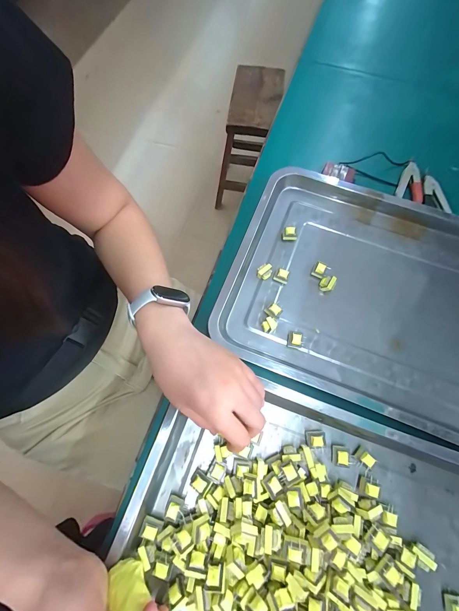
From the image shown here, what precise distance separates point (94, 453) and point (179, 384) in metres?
0.26

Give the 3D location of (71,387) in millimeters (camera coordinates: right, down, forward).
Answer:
(-231, 119, 386)

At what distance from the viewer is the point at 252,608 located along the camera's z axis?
222mm

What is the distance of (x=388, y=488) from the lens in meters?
0.28

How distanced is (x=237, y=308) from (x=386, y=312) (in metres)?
0.19

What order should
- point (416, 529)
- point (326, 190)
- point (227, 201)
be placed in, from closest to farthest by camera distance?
1. point (416, 529)
2. point (326, 190)
3. point (227, 201)

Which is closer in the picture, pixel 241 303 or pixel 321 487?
pixel 321 487

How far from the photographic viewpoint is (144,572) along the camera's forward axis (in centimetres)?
24.6

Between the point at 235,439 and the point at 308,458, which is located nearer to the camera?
the point at 235,439

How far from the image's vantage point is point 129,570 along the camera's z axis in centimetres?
23.9

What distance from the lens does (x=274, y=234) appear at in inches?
15.25

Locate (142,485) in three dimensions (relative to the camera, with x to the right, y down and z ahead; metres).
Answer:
(-0.088, 0.182, 0.267)

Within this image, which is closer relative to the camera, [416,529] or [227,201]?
[416,529]

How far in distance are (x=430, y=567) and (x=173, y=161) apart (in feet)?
6.38

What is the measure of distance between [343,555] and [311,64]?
798mm

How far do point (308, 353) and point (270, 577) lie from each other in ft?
0.71

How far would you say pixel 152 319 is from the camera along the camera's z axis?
10.57 inches

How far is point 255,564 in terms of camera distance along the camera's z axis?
0.24 m

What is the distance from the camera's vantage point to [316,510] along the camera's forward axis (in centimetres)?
25.5

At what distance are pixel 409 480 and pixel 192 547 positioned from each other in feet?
0.77

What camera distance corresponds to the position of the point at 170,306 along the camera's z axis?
283 millimetres

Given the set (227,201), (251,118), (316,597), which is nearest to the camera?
(316,597)

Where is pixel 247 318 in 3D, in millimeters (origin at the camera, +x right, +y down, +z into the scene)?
(24, 17, 345)
